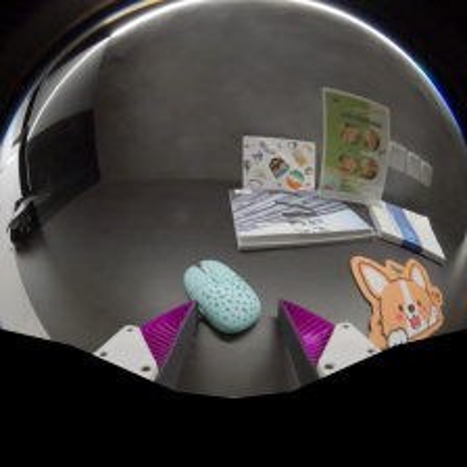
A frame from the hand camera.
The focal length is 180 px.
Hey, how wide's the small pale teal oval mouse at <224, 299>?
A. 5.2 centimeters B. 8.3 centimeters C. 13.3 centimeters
A
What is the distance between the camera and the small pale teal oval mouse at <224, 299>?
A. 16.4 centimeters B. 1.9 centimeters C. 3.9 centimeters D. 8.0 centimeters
A
